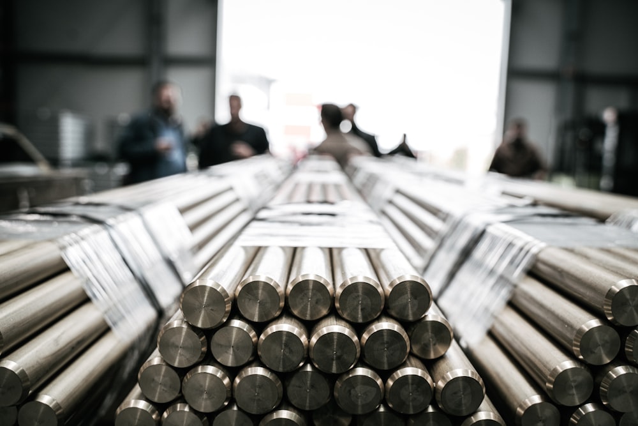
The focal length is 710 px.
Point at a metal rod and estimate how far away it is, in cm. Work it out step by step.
Location: (566, 322)
Edge pixels: (515, 287), (615, 355)
Size in pixels = √((615 - 515)² + (355 - 287)²) = 121 px
True size ≈ 12.6 cm
Depth = focal length · true size / size in pixels = 710 · 12.6 / 121 = 73.9 cm
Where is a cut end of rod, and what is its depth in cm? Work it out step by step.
Location: (570, 384)
Edge pixels: (547, 382), (593, 384)
Size in pixels = √((593 - 547)² + (384 - 382)²) = 46 px
True size ≈ 4.7 cm
Depth = focal length · true size / size in pixels = 710 · 4.7 / 46 = 72.5 cm
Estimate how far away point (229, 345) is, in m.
0.740
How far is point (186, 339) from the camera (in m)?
0.740
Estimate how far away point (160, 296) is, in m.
1.076
